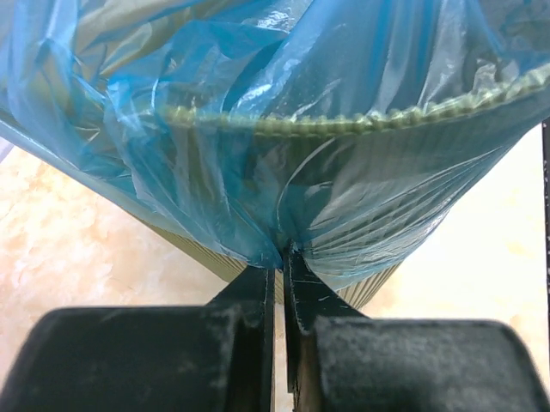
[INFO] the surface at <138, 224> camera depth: 40.7 centimetres
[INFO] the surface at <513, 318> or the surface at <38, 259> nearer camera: the surface at <513, 318>
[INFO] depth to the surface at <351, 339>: 3.2 centimetres
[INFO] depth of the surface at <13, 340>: 35.9 centimetres
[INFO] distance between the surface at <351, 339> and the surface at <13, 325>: 46.6 centimetres
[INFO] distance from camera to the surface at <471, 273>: 32.7 centimetres
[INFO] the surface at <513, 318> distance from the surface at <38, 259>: 51.8 centimetres
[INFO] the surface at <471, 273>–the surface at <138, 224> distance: 37.1 centimetres
